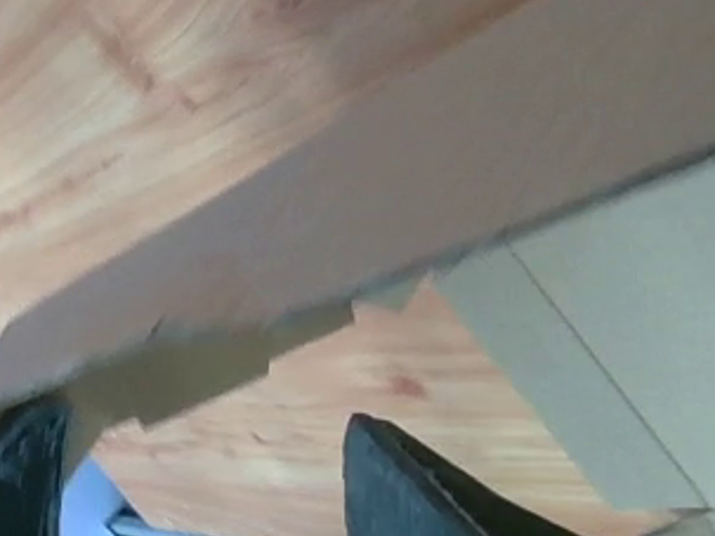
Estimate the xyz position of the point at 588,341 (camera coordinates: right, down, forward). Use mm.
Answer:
(70, 24, 342)

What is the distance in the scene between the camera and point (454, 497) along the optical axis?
0.366ft

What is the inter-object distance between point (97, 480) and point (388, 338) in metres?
0.43

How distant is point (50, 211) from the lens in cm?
49.0

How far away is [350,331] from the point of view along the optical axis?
1.356ft

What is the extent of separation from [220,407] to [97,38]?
214mm

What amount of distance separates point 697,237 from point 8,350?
7.26 inches

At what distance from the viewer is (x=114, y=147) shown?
0.42m

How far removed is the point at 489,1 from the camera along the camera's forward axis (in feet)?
0.93

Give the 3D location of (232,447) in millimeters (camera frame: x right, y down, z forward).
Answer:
(-68, 97, 544)

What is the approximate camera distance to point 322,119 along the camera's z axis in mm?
345

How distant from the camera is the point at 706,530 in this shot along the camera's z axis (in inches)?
14.67

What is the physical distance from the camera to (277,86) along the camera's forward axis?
345 mm

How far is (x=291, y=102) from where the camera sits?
0.35m

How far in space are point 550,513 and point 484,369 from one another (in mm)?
77

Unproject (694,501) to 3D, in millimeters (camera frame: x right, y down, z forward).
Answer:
(109, 79, 367)
